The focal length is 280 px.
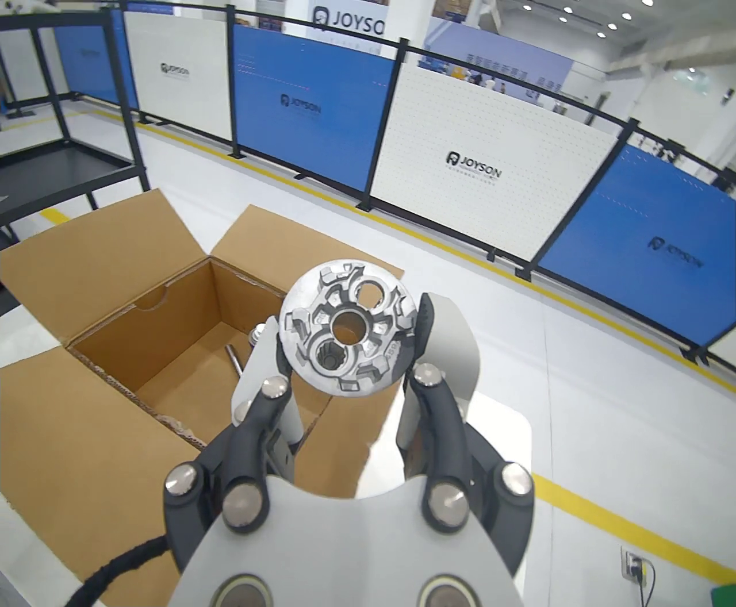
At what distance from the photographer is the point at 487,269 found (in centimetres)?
215.6

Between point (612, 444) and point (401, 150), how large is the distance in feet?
7.515

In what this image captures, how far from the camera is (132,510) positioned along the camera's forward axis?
20.3cm

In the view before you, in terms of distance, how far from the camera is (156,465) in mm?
234

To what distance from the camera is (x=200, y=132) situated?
266.0cm

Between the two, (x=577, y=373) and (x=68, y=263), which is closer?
(x=68, y=263)

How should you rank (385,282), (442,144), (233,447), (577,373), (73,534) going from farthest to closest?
(442,144)
(577,373)
(73,534)
(385,282)
(233,447)

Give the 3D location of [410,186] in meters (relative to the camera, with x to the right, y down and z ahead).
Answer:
(0.431, -1.010, 2.284)

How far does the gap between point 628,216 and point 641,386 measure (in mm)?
1113

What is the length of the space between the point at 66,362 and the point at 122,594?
0.241m

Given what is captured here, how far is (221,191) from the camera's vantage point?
2.091 m

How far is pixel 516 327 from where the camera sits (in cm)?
174.2

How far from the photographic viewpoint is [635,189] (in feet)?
5.344

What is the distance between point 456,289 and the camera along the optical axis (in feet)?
6.147

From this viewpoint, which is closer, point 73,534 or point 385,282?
point 385,282

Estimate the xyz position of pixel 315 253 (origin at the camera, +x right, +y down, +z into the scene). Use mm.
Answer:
(-69, -84, 436)

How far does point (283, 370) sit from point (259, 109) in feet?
9.685

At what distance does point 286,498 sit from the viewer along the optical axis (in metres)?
0.060

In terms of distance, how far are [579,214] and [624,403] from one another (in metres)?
1.253

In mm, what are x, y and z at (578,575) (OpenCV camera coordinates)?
(756, 909, 867)

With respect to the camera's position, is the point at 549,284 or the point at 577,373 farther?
the point at 549,284

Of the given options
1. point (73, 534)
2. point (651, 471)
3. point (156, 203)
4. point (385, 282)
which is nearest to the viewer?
point (385, 282)

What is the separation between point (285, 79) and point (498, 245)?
7.173ft
